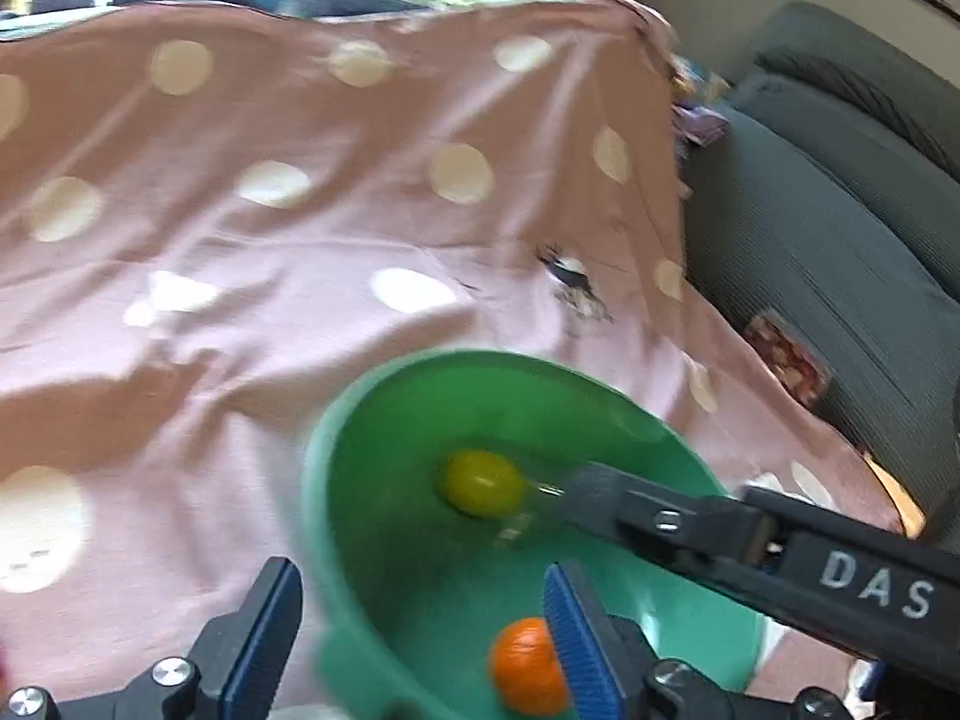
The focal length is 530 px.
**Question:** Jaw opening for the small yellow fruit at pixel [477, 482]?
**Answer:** 0.048 m

